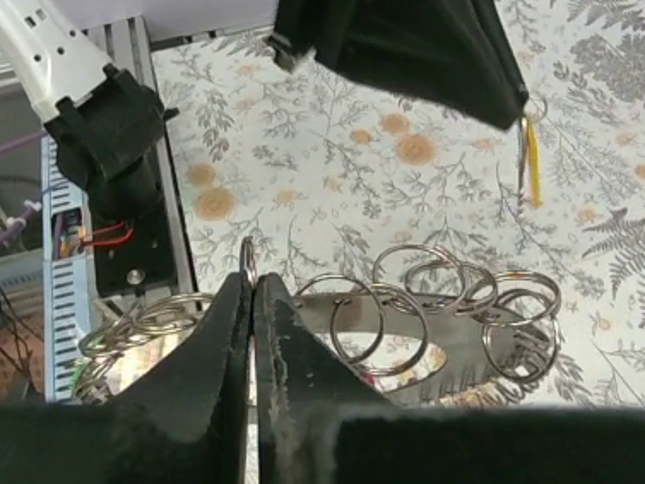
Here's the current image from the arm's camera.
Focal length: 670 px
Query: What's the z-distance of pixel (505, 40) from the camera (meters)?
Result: Roughly 0.266 m.
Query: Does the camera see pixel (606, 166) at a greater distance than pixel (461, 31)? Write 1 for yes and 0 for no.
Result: 1
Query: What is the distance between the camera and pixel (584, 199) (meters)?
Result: Maybe 0.618 m.
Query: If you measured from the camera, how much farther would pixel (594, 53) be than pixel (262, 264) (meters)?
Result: 0.149 m, approximately.
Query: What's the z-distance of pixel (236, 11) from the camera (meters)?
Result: Roughly 0.839 m.
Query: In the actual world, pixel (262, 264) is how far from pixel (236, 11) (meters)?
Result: About 0.408 m, straight-line.
